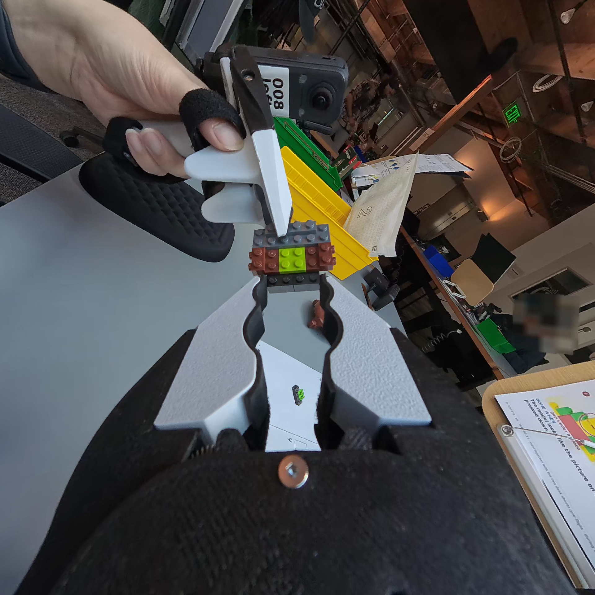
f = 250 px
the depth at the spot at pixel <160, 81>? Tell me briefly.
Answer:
Around 0.5 feet.
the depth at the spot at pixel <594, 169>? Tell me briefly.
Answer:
Around 13.4 feet.
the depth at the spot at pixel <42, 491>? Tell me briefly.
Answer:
Around 0.5 feet.
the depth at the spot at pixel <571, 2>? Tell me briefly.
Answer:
Around 9.5 feet.
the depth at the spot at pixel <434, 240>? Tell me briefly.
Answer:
Around 11.0 feet.
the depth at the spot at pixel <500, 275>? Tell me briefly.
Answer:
Around 5.7 feet.
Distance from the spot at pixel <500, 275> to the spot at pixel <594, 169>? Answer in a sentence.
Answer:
It comes to 15.1 feet.
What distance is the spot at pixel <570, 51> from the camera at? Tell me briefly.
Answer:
Maybe 10.6 feet.
